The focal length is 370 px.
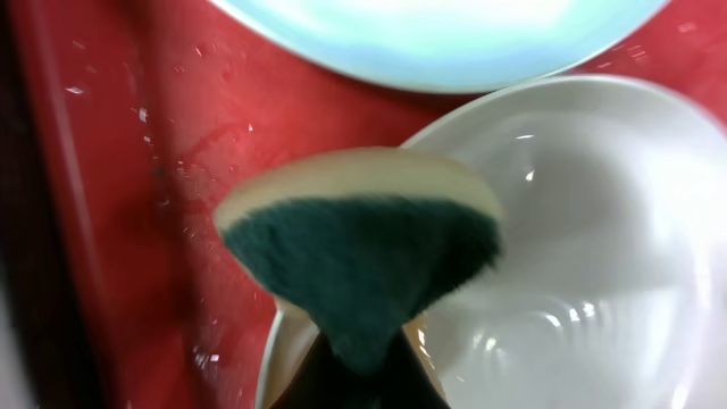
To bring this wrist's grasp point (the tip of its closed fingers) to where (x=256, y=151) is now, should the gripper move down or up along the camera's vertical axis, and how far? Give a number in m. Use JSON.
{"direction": "up", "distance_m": 0.048}

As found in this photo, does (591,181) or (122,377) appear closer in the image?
(122,377)

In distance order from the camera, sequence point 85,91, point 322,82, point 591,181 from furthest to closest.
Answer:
point 591,181, point 322,82, point 85,91

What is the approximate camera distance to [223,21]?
92 mm

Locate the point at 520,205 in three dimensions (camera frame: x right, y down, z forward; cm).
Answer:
(5.0, 0.0, 11.8)

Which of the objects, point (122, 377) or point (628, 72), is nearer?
point (122, 377)

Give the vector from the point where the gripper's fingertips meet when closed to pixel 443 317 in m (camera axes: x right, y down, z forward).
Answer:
(0.026, 0.002, 0.022)

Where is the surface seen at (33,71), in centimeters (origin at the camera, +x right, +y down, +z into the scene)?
(-6.5, -2.6, 7.2)

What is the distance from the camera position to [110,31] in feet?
0.28

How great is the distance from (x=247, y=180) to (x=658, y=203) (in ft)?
0.47

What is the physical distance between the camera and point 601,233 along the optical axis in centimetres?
12.9

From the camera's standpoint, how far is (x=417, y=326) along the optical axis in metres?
0.12

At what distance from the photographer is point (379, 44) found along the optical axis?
0.10 metres

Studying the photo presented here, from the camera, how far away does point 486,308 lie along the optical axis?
0.12 metres

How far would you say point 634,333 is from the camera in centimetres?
14.1

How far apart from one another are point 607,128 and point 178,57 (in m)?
0.13

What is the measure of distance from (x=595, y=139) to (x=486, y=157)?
4.1 cm

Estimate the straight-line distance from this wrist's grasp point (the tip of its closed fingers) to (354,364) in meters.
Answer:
0.02

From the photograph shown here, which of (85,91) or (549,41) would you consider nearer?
(85,91)

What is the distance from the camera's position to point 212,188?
0.322 feet

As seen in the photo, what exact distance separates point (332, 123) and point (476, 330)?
3.22 inches

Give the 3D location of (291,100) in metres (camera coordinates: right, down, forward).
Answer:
(-0.020, -0.028, 0.099)

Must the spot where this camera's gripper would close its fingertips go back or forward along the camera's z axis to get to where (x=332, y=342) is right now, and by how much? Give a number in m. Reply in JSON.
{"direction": "back", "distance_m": 0.019}

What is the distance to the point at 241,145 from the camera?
3.87 inches

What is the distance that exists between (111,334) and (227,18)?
81 mm

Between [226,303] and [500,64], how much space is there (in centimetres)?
10.2

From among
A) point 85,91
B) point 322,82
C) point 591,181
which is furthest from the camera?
point 591,181
